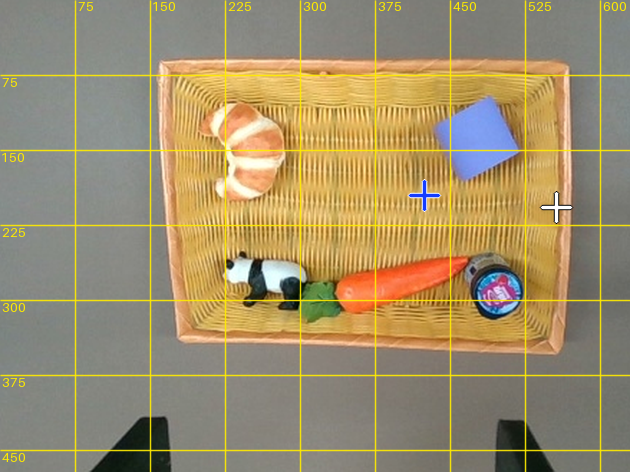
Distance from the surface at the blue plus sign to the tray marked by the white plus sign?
approx. 13.7 cm
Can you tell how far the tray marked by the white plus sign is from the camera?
approx. 51.7 cm
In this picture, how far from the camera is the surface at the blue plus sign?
approx. 58.9 cm
